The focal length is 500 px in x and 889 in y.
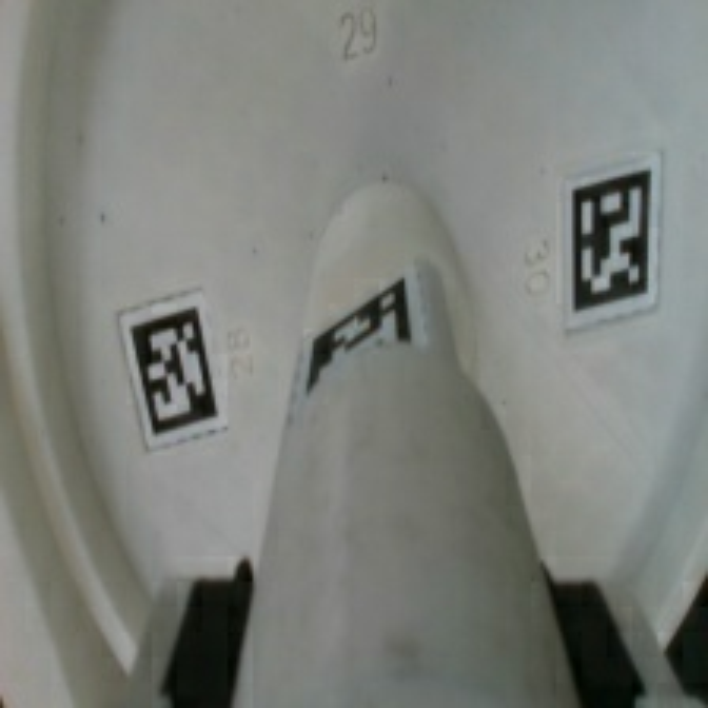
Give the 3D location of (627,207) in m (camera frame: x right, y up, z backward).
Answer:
(0.073, 0.022, -0.136)

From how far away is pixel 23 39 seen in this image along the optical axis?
116 millimetres

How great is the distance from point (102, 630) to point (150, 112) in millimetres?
89

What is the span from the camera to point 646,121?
13.1 centimetres

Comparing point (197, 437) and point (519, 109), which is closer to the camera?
point (519, 109)

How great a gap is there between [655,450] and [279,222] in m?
0.119

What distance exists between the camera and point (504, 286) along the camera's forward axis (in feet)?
0.464

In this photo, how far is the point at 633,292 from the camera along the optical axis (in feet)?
0.464

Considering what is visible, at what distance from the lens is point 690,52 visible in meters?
0.127

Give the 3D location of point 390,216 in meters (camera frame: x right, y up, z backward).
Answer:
(0.008, 0.018, -0.123)

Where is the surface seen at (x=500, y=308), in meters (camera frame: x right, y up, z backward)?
(0.041, 0.006, -0.143)

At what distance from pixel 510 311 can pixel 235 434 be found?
0.084 meters

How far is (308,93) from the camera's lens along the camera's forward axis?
0.131m

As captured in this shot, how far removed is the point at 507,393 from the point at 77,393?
0.128 metres

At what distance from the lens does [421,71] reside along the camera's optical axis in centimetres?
12.9

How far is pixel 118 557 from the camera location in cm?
15.9

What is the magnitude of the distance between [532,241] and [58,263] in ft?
0.432

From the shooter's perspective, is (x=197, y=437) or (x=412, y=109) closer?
(x=412, y=109)

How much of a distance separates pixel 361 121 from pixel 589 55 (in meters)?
0.059

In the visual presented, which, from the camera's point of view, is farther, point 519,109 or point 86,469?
point 86,469

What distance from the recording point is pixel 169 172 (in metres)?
0.136
